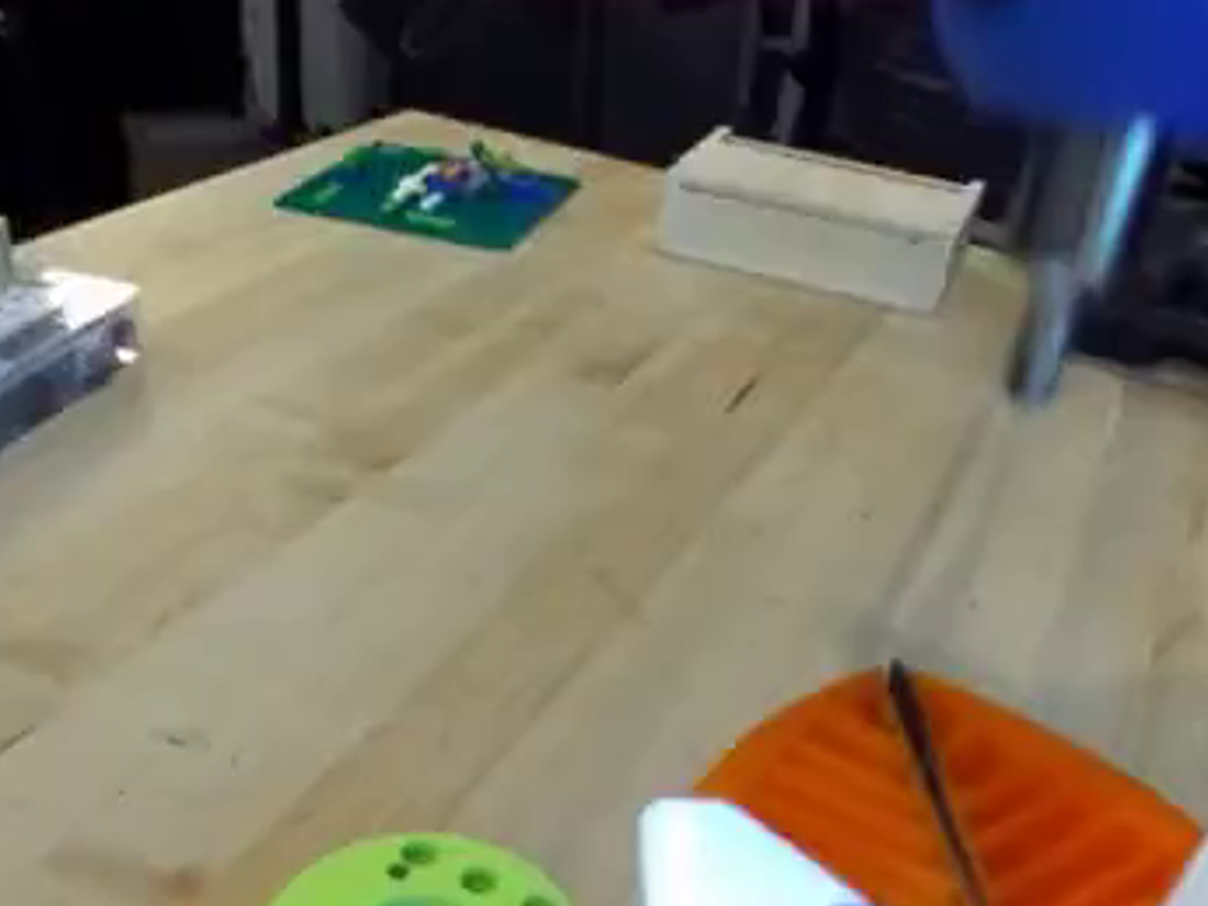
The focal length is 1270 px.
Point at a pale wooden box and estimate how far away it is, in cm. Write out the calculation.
Position in the image: (824, 208)
Edges: (666, 188), (961, 251)
Span in pixels = sqrt((961 - 666)^2 + (251 - 188)^2) = 302 px
Real span: about 20.2 cm
Distance = focal length * real span / span in pixels = 1270 * 20.2 / 302 = 84.9 cm
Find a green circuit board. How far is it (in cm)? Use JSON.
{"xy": [428, 187], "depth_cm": 95.8}
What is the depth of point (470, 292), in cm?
79.8
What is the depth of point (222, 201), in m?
0.89
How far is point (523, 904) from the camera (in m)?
0.36
